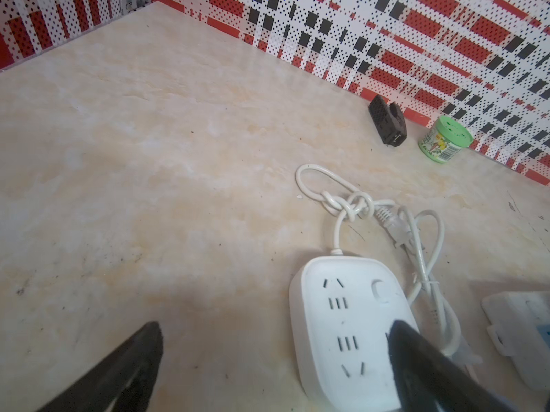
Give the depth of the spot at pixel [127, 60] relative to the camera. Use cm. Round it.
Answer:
30 cm
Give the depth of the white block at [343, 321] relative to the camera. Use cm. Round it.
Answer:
17 cm
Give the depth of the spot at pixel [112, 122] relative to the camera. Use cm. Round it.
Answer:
24 cm
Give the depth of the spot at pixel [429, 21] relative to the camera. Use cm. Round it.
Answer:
43 cm
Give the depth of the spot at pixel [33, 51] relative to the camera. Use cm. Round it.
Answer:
32 cm
